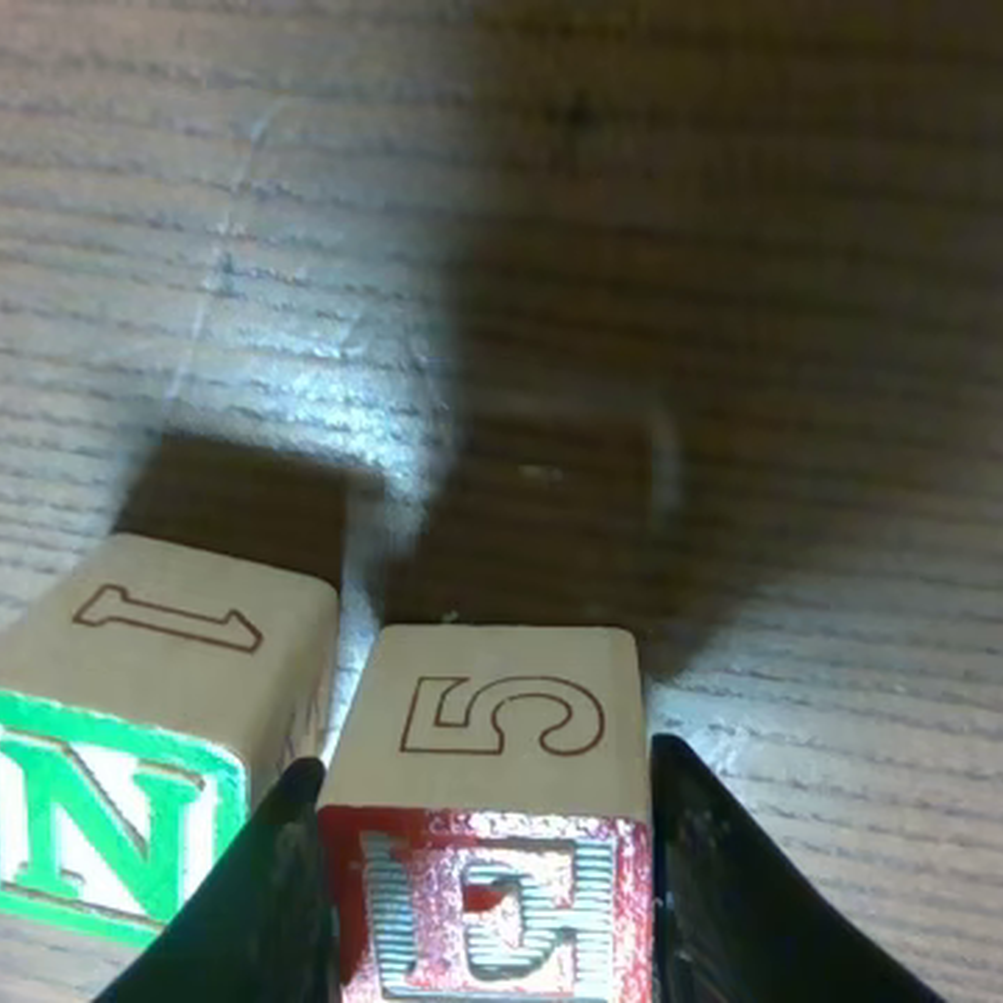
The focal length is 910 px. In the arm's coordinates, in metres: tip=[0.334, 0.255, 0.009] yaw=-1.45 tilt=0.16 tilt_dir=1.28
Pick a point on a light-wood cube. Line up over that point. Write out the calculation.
Light-wood cube: pixel (135, 709)
Spot straight below the gripper: (462, 829)
Error right in the image ≈ -0.029 m
Error up in the image ≈ 0.018 m
Image right, in the arm's axes = (cos(yaw), sin(yaw)) = (cos(-1.45), sin(-1.45)) = (0.121, -0.993)
Image up, in the arm's axes = (-sin(yaw), cos(yaw)) = (0.993, 0.121)
Move = error right × image right + error up × image up = -0.029 × (0.121, -0.993) + 0.018 × (0.993, 0.121) = (0.014, 0.031) m
Target = tip + move = (0.334, 0.255) + (0.014, 0.031) = (0.348, 0.286) m
Distance to move = √(0.014² + 0.031²) = 0.034 m
Lined up before moving (within 0.02 m)? 0.034 ≥ 0.02, so no
